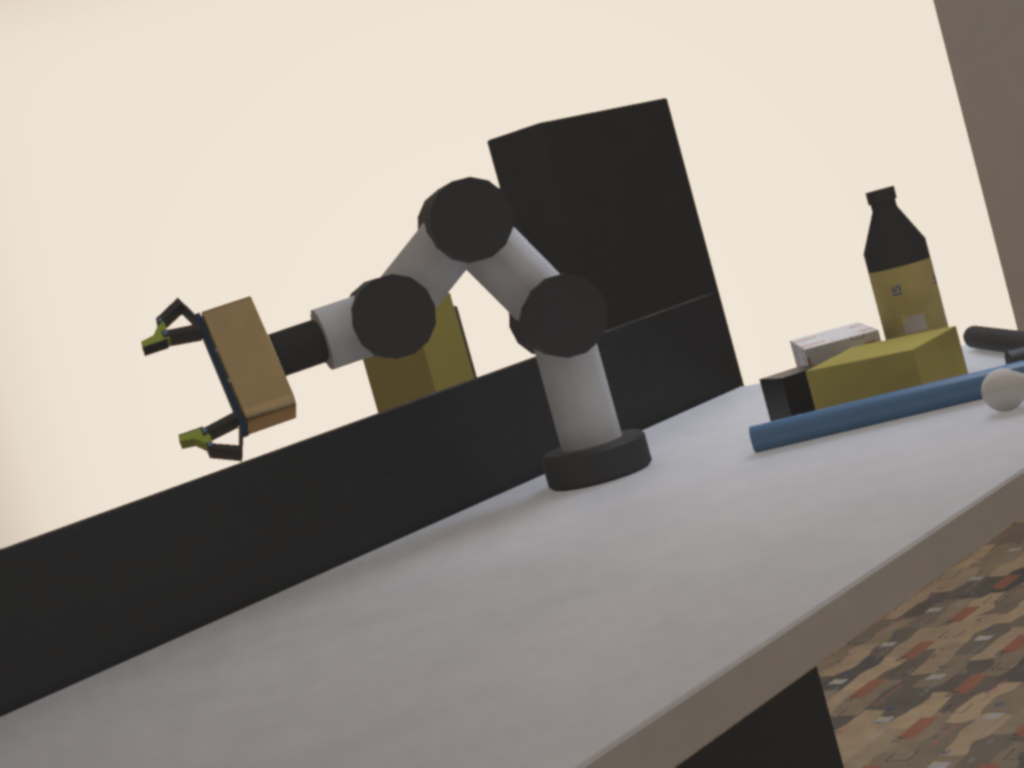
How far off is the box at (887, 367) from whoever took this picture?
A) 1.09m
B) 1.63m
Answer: B
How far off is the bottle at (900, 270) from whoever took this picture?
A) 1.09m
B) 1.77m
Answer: B
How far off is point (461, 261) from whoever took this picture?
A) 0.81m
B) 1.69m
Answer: B
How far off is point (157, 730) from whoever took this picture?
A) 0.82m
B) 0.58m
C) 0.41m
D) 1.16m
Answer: D
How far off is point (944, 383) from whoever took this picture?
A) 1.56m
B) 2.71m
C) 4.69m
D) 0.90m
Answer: A
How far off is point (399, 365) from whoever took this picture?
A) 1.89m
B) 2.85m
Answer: B
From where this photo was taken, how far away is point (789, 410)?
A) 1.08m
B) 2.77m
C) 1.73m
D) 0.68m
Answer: C
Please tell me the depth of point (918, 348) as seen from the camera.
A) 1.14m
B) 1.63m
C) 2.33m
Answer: B
